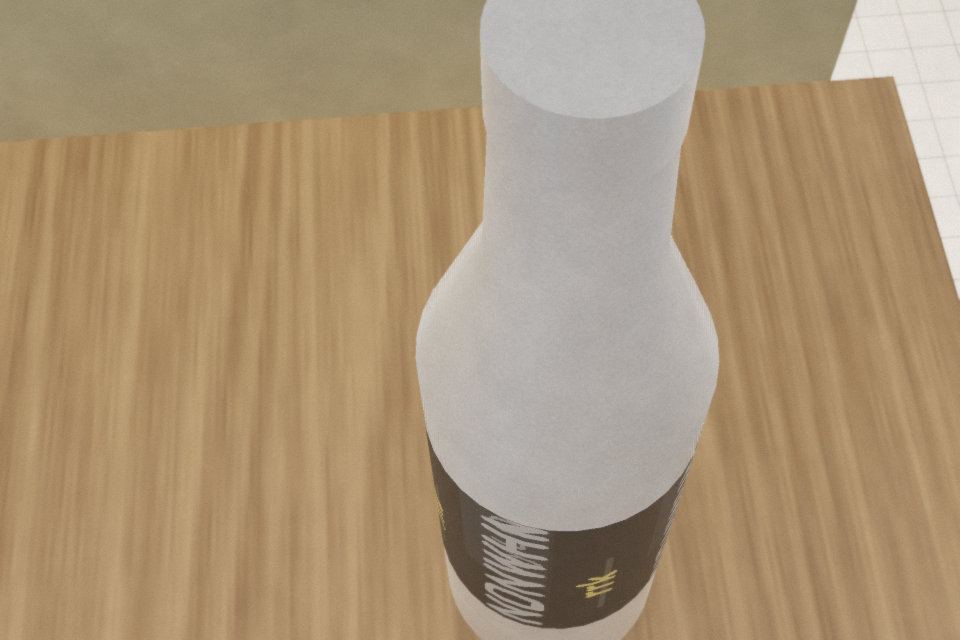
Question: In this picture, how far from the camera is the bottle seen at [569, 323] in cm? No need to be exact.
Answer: 21

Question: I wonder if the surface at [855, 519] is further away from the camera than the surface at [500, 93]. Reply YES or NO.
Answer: YES

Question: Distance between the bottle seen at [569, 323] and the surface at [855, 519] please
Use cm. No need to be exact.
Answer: 20

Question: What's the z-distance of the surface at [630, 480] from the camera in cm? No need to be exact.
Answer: 24

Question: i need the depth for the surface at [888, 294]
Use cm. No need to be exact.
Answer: 41

